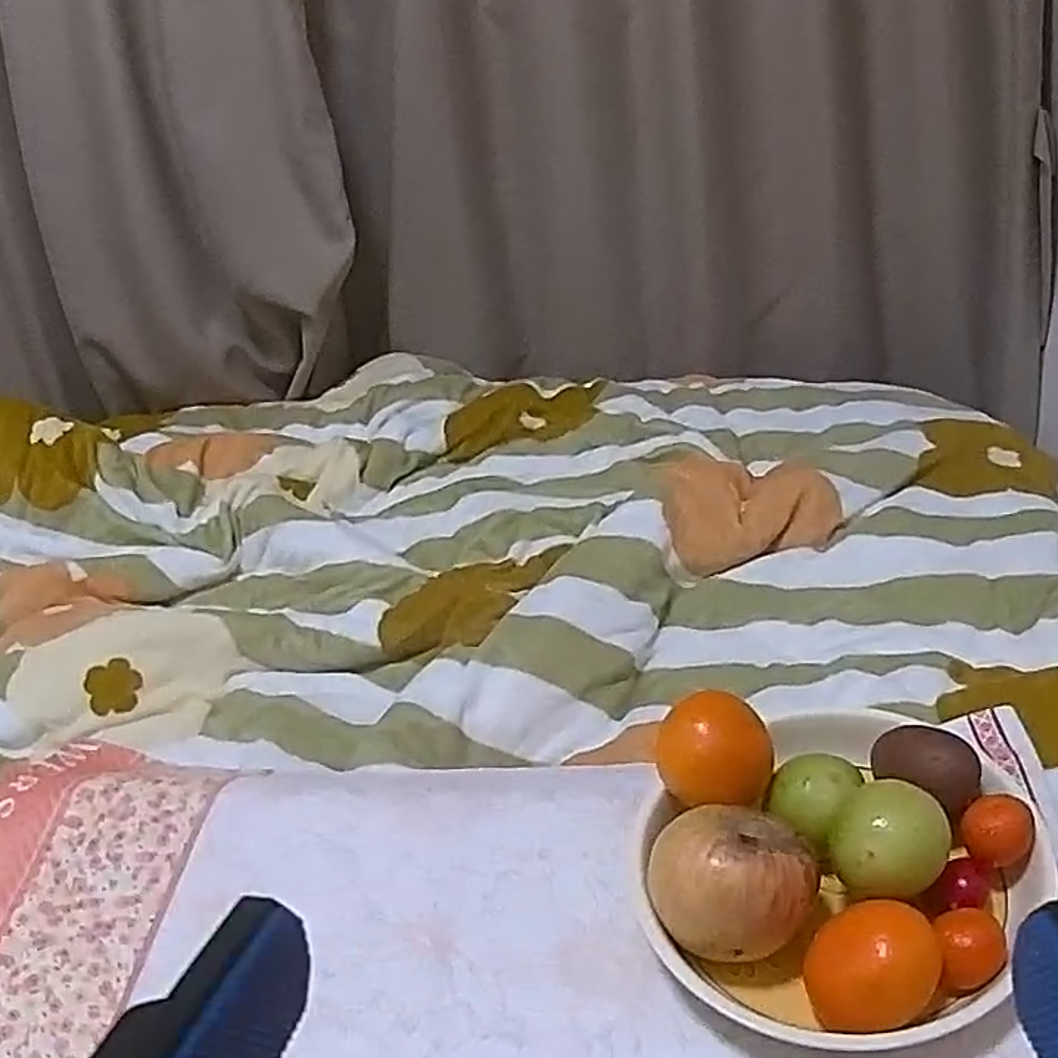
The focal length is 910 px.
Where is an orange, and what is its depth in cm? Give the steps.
Position in the image: (715, 746)
Edges: (651, 750), (772, 747)
Apparent span = √((772 - 651)² + (750 - 747)²) = 121 px
True span ≈ 5.5 cm
Distance from the camera = focal length × true span / apparent span = 910 × 5.5 / 121 = 41.4 cm
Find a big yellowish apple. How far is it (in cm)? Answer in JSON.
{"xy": [737, 880], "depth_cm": 35.0}
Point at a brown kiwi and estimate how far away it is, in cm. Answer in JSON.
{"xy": [927, 758], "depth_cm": 41.8}
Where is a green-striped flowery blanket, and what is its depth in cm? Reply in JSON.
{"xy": [503, 573], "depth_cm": 94.3}
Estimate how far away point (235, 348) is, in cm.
133.8
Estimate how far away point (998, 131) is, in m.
1.16
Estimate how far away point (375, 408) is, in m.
1.26
